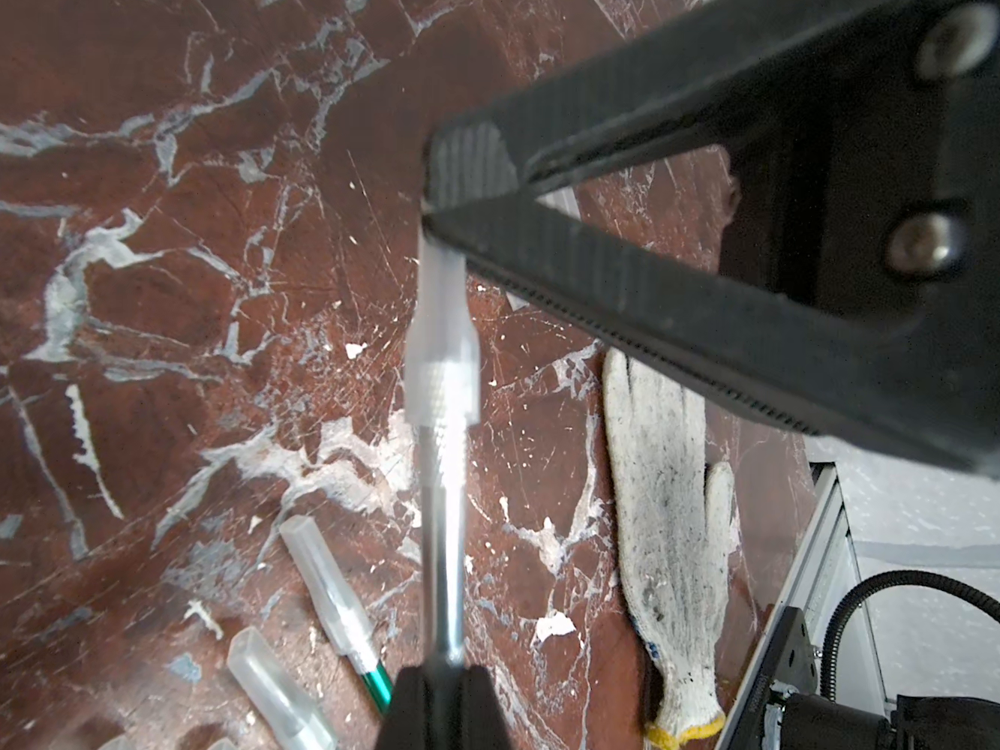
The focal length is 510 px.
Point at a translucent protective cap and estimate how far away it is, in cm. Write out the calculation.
Position in the image: (343, 616)
Edges: (293, 517), (370, 671)
Apparent size = sqrt((370 - 293)^2 + (671 - 517)^2) = 172 px
Real size: about 5.1 cm
Depth = focal length * real size / apparent size = 510 * 5.1 / 172 = 15.1 cm
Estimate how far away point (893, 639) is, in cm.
58.7
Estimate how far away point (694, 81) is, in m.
0.07
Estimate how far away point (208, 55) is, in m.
0.15
